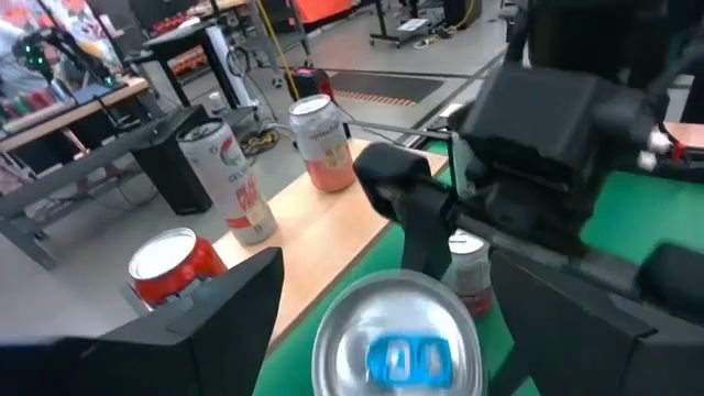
Input: In this image, how far are the gripper's fingertips from the red can located at 177,260 (centimeters)?
Output: roughly 21.8 cm
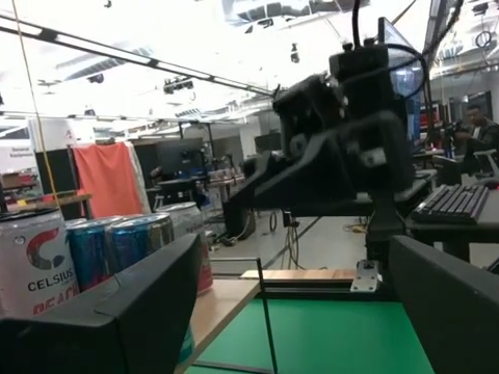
Input: In this image, how far are the gripper's fingertips from the pink-labelled can located at 185,214 (centimeters)?
Output: roughly 35.0 cm
